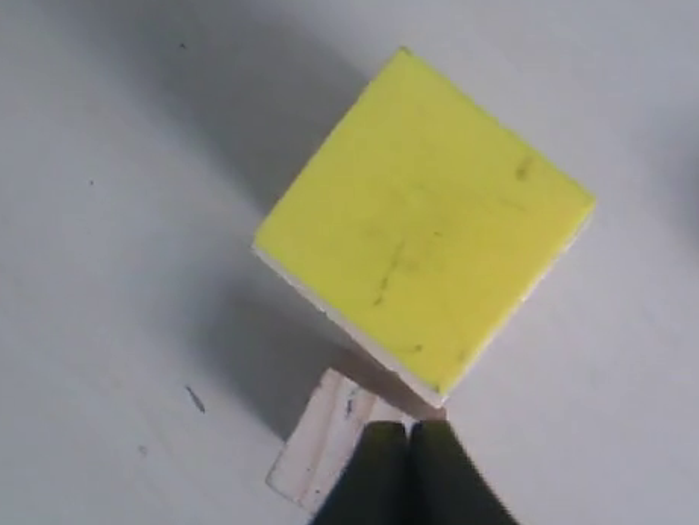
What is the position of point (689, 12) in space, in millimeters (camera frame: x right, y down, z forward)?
(138, -102, 300)

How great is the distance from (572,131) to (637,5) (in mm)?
57

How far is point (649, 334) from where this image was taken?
0.303m

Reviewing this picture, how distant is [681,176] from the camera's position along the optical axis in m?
0.301

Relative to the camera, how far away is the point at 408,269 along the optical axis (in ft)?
0.580

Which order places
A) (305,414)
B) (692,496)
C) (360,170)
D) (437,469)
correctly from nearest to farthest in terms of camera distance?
(437,469), (360,170), (305,414), (692,496)

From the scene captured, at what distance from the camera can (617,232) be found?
304mm

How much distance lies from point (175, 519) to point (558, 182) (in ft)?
0.802

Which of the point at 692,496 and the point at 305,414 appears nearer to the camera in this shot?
the point at 305,414

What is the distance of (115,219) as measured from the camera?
0.338m

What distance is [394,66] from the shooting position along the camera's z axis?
0.177 meters

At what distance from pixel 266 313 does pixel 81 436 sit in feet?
0.327

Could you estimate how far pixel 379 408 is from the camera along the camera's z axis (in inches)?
10.65

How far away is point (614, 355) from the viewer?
30.5cm

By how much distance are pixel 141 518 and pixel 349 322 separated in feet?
0.676

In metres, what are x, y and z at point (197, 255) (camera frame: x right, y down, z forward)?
(-0.066, -0.003, 0.333)

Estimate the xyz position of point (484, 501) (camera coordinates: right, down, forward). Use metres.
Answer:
(0.016, 0.029, 0.090)

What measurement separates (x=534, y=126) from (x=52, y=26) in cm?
21.4

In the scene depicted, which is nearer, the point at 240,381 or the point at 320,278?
the point at 320,278

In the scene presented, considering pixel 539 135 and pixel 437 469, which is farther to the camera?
pixel 539 135

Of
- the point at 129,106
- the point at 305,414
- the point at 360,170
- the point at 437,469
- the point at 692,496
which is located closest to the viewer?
the point at 437,469

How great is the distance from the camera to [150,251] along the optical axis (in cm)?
33.6

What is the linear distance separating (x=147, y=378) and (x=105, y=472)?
0.151 ft
